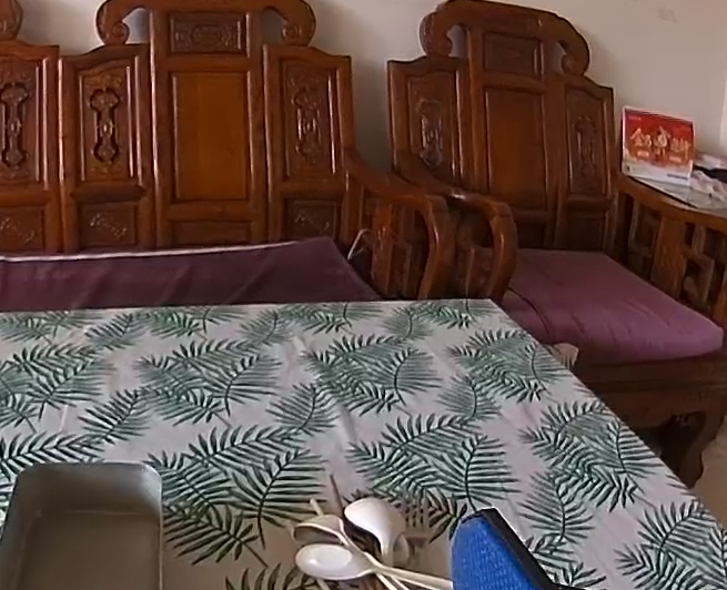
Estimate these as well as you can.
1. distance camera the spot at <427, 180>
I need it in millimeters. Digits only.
1555
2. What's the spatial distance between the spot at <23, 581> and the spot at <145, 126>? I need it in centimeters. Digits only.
126.1
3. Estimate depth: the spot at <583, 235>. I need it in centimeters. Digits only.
189.0
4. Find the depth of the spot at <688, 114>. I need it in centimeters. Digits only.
203.4
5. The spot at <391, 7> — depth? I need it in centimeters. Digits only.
167.7
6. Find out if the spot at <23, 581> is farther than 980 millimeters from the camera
no
